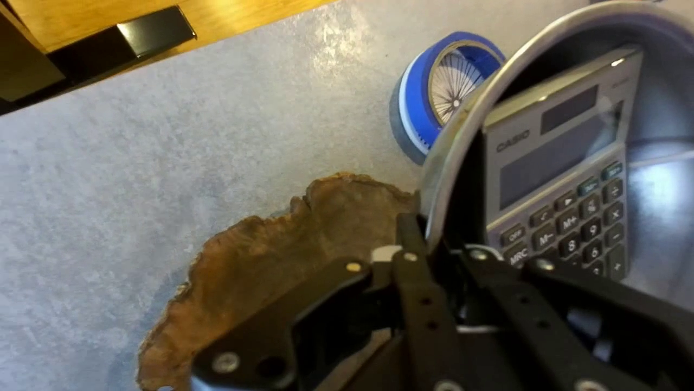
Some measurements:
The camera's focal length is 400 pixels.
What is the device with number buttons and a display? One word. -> Calculator
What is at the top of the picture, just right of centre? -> A roll of blue tape
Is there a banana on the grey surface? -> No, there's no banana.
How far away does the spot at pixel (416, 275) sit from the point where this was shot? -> 11.6 cm
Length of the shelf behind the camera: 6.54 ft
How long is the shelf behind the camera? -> The shelf behind the camera is 6.54 ft long.
